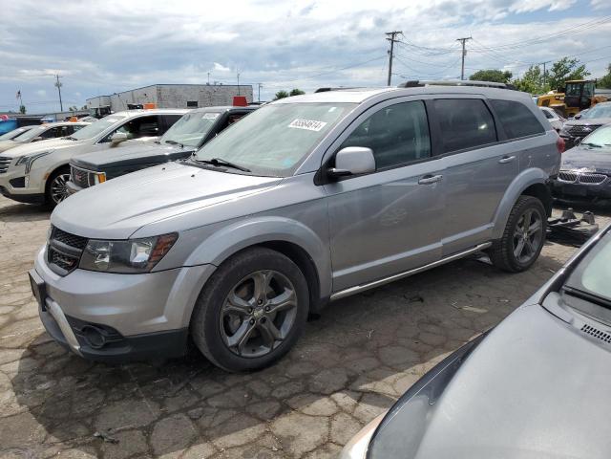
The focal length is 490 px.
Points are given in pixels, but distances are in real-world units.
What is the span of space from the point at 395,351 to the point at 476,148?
77.6 inches

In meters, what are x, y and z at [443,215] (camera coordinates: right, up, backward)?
(1.13, 0.11, -4.00)

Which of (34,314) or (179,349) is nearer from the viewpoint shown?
(179,349)

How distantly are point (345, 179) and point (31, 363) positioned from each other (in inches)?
98.3

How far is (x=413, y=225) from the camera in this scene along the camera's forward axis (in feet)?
12.4

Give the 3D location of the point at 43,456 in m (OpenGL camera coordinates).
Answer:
(-1.31, -1.13, -2.45)

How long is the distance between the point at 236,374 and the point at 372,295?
172 centimetres

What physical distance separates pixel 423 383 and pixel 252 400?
4.64ft

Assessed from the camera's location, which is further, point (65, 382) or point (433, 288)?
point (433, 288)

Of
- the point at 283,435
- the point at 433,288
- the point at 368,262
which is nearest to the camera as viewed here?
the point at 283,435

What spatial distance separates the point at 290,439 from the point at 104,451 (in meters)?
0.94

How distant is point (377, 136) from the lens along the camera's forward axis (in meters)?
3.67

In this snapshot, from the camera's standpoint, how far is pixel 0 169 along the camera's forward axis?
893 cm

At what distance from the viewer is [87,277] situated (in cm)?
272

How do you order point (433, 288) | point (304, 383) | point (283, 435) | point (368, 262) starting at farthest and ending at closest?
point (433, 288) → point (368, 262) → point (304, 383) → point (283, 435)

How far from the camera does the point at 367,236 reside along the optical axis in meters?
3.50

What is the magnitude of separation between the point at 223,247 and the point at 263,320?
1.94ft

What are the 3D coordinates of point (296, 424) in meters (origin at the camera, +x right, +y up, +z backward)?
(-0.05, -1.06, -2.66)

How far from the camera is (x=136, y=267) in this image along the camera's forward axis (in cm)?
267

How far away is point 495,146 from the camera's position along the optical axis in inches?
175

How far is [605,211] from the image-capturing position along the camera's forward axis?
7.83 m

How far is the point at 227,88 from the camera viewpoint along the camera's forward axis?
5831 cm

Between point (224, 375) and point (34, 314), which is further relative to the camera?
point (34, 314)
